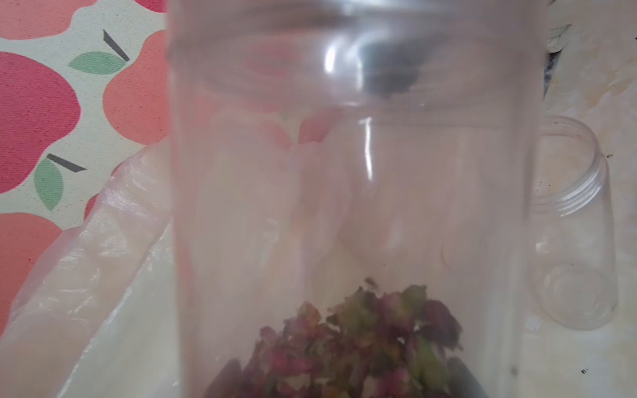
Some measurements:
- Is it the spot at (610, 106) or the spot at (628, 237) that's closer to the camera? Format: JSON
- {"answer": "spot at (628, 237)"}
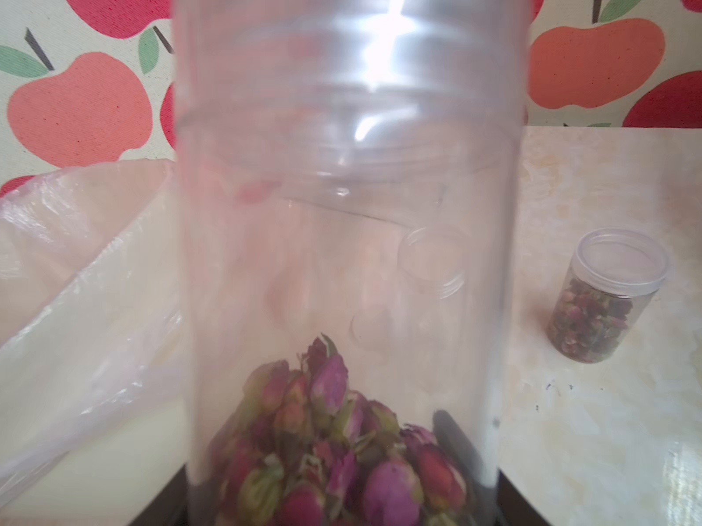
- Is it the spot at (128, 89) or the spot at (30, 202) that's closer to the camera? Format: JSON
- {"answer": "spot at (30, 202)"}
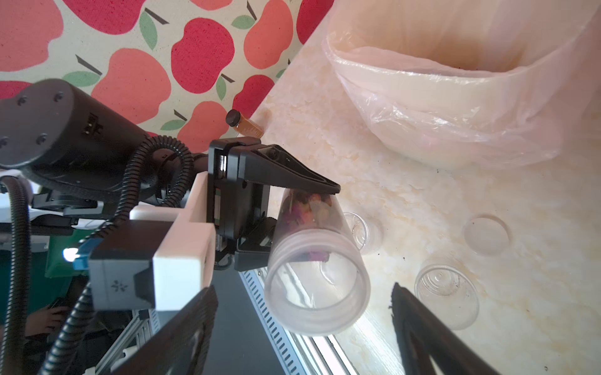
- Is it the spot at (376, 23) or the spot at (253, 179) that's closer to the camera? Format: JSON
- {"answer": "spot at (253, 179)"}
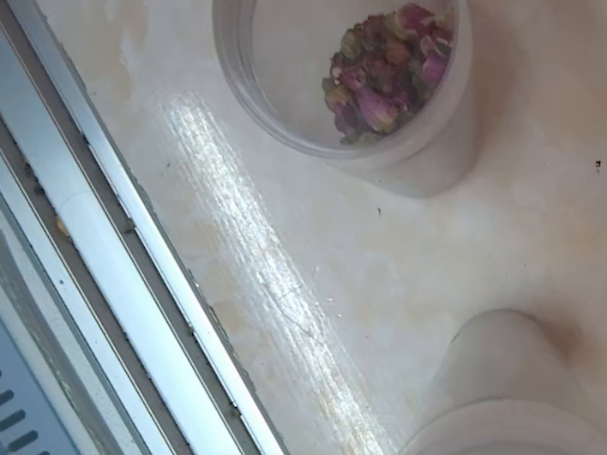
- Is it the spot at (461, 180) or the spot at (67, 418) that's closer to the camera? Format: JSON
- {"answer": "spot at (461, 180)"}
